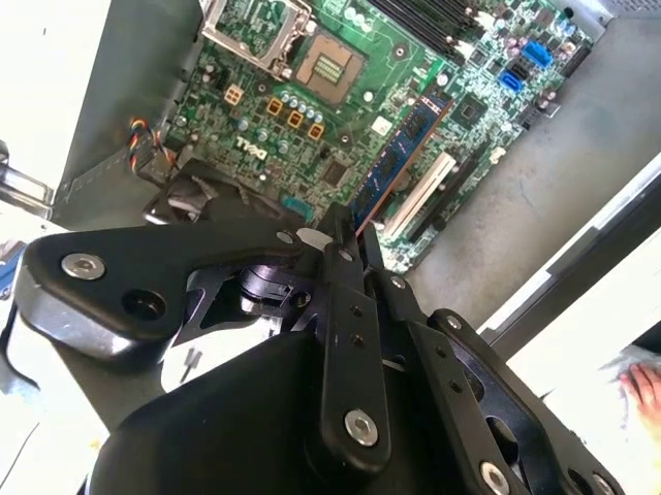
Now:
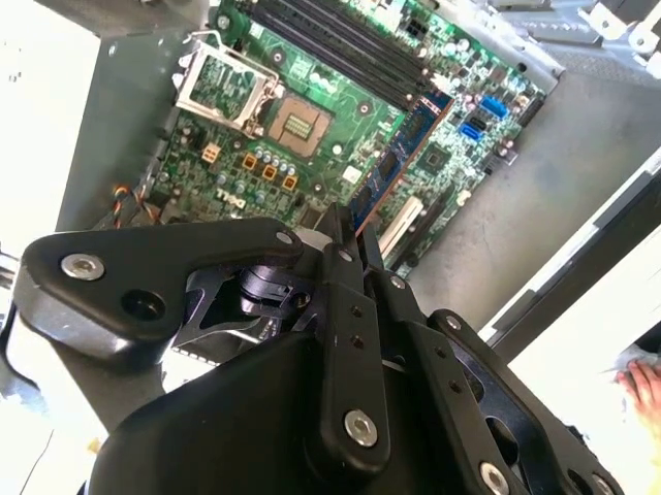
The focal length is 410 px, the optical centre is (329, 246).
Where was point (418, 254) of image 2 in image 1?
[445, 217]
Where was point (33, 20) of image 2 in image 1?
out of view
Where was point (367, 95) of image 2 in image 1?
[403, 36]
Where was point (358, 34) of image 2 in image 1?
out of view
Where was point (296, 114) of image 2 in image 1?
[327, 55]
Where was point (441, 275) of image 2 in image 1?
[472, 237]
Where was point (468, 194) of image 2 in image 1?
[502, 151]
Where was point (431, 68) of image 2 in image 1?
[474, 7]
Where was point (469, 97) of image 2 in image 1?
[513, 41]
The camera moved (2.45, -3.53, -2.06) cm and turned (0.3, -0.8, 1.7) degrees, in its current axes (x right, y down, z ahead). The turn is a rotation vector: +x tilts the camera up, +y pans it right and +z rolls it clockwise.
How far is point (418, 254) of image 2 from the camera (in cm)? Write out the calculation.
In image 1: (445, 217)
Lens distortion: small
With the camera's turn undone = (445, 217) rotated by (-0.3, 0.8, -1.7) degrees = (450, 216)
Shift in y = 216 - 254 = -38 px
Pixels from centre = 216 - 246 = -30 px
Depth = (focal length * move down - pixels from centre * move ahead) / shift = (410 * (-3.53) - (-30) * (-2.06)) / (-38) = (-1447.3 - 61.8) / (-38) = -1509.1 / (-38) = 39.7 cm
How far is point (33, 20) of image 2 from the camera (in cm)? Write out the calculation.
In image 1: out of view, so can't triangulate
Depth ≈ 16.4 cm
